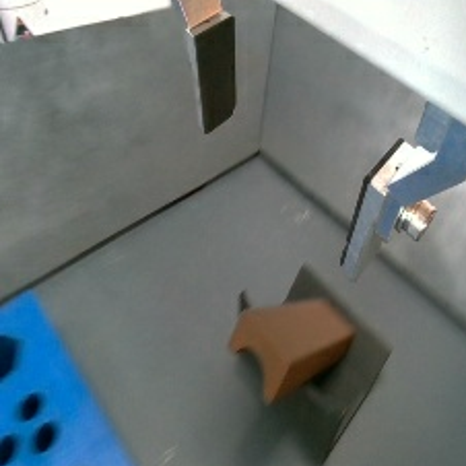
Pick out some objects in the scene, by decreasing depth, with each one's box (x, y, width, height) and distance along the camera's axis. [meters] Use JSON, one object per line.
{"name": "gray metal plate", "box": [272, 266, 118, 200], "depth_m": 0.262}
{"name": "brown block", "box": [229, 299, 126, 103], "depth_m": 0.243}

